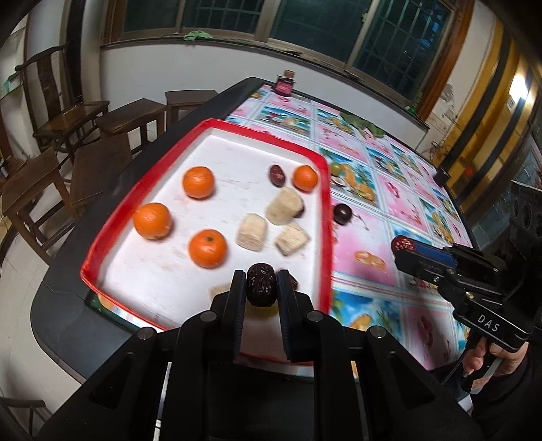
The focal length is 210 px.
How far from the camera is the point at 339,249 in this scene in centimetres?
24.3

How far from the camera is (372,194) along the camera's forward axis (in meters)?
0.346

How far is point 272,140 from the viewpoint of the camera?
315mm

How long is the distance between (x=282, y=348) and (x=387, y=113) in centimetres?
161.9

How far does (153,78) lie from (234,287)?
178.1 cm

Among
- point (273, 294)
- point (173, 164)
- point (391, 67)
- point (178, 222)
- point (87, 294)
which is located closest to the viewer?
point (273, 294)

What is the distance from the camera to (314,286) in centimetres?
19.7

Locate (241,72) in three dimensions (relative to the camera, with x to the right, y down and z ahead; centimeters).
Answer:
(-12.8, -101.8, 115.6)

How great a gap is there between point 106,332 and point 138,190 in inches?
5.57

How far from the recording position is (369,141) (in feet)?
1.772

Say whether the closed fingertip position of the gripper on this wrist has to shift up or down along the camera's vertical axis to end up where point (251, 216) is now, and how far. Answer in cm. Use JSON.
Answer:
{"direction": "up", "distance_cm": 4.0}

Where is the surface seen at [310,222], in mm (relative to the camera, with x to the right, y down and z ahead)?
(63, 0, 254)

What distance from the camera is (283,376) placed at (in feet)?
0.454

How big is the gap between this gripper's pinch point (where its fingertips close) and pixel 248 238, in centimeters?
6.6

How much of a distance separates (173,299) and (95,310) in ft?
0.254

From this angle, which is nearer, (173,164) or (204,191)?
(204,191)

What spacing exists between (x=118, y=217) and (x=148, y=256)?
48mm

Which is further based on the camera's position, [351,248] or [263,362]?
[351,248]

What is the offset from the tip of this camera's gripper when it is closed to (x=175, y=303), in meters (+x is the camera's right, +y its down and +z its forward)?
(-0.071, 0.033, 0.024)

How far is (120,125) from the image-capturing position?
0.767 metres

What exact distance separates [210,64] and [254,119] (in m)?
1.171

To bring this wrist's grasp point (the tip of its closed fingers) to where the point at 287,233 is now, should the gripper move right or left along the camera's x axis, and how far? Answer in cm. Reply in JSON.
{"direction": "right", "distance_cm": 2.6}

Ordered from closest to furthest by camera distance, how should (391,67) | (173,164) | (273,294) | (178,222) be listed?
1. (273,294)
2. (178,222)
3. (173,164)
4. (391,67)

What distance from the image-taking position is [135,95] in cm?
127.8

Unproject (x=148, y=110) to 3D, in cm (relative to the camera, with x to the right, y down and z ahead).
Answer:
(-61.0, -60.9, 89.5)

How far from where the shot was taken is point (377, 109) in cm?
116.0

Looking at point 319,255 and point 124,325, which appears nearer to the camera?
point 124,325
